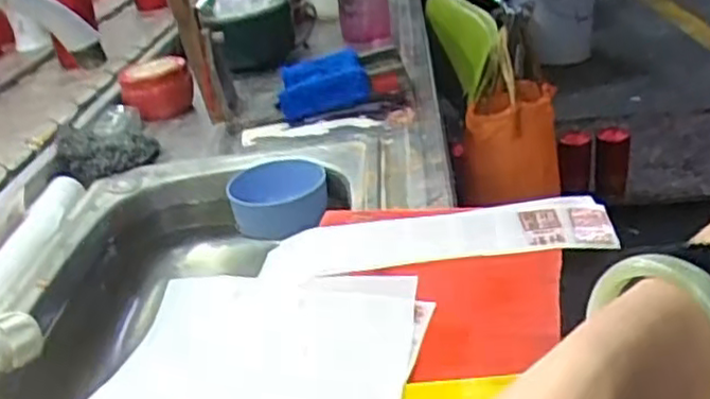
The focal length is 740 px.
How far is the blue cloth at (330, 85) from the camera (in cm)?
99.7
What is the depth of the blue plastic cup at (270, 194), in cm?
84.7
